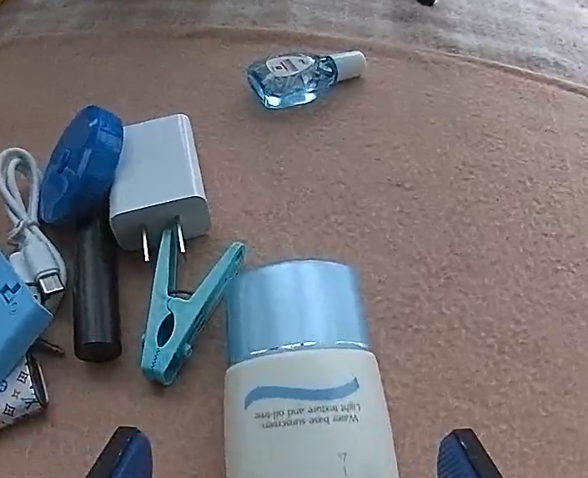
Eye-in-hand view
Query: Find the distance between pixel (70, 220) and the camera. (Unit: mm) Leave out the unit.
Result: 179
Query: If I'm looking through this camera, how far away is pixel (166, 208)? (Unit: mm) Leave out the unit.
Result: 175
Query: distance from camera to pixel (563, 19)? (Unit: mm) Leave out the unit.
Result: 296
